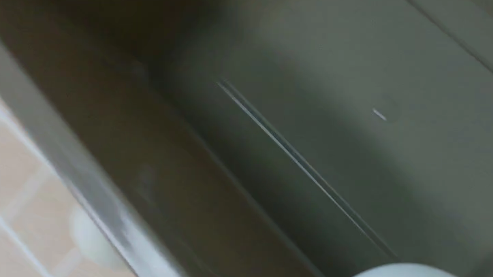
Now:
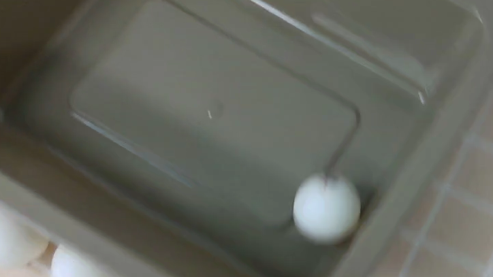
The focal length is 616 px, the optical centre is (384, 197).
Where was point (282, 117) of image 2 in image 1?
[475, 137]
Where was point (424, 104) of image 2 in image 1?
out of view
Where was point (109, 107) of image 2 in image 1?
[262, 86]
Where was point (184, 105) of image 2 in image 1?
[350, 98]
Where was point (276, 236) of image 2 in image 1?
out of view
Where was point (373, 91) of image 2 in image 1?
out of view
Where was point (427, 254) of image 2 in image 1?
out of view
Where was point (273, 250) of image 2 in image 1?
out of view
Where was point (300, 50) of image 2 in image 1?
out of view
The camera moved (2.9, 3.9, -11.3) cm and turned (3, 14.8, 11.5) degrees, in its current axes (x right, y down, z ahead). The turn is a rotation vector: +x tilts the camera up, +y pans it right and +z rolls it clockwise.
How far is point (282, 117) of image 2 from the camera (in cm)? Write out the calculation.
Same point in image 1: (475, 137)
Lens distortion: small
Without the rotation = (475, 137) rotated by (-3, -14.8, -11.5) degrees = (305, 169)
Shift in y = 169 - 117 = 52 px
Pixels from centre = 169 - 197 = -28 px
Depth = (focal length * move down - pixels from centre * move ahead) / shift = (616 * 3.9 - (-28) * (-11.3)) / 52 = (2402.4 - 316.4) / 52 = 2086 / 52 = 40.1 cm
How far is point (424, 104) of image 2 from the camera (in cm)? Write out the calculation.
Same point in image 1: out of view, so can't triangulate
Estimated depth ≈ 40.5 cm
